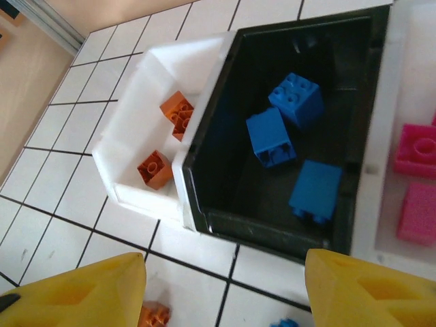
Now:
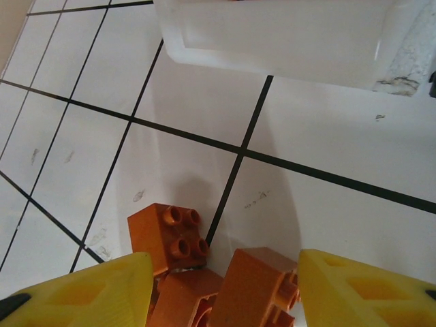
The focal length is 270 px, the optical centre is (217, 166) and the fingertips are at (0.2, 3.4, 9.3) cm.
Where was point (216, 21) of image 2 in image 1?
[130, 195]
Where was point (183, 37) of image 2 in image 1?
[117, 198]
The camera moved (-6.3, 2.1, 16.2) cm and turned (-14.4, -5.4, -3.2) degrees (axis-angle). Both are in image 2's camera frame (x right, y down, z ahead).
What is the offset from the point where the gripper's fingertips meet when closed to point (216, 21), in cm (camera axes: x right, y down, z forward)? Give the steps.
In image 1: (130, 195)
Lens distortion: small
With the camera's turn undone = (130, 195) rotated by (14.4, 5.4, 3.2) degrees = (157, 123)
Disparity in y = 123 − 21 = 102 px
Pixels from centre = 123 − 166 = -43 px
Depth = (focal length × move down − pixels from centre × move ahead) ÷ disparity = (270 × 2.1 − (-43) × 16.2) ÷ 102 = (567 − (-696.6)) ÷ 102 = 1263.6 ÷ 102 = 12.4 cm
Right of the camera = (x − centre x) × depth ÷ focal length = (216 − 217) × 12.4 ÷ 270 = 0.0 cm
Down from the camera = (y − centre y) × depth ÷ focal length = (21 − 166) × 12.4 ÷ 270 = -6.7 cm
From the fingertips = (right, down, depth) − fingertips = (0.0, -6.7, 12.4) − (0.2, 3.4, 9.3) = (-0.2, -10.1, 3.1) cm
If I closed now, would that point be between the fingertips? no
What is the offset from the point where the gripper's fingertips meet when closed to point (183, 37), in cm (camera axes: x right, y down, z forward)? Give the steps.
In image 1: (117, 198)
Lens distortion: small
With the camera's turn undone = (117, 198) rotated by (14.4, 5.4, 3.2) degrees = (145, 125)
Disparity in y = 125 − 37 = 88 px
Pixels from centre = 125 − 166 = -41 px
Depth = (focal length × move down − pixels from centre × move ahead) ÷ disparity = (270 × 2.1 − (-41) × 16.2) ÷ 88 = (567 − (-664.2)) ÷ 88 = 1231.2 ÷ 88 = 14.0 cm
Right of the camera = (x − centre x) × depth ÷ focal length = (183 − 217) × 14.0 ÷ 270 = -1.8 cm
Down from the camera = (y − centre y) × depth ÷ focal length = (37 − 166) × 14.0 ÷ 270 = -6.7 cm
From the fingertips = (right, down, depth) − fingertips = (-1.8, -6.7, 14.0) − (0.2, 3.4, 9.3) = (-2.0, -10.1, 4.7) cm
If I closed now, would that point be between the fingertips? no
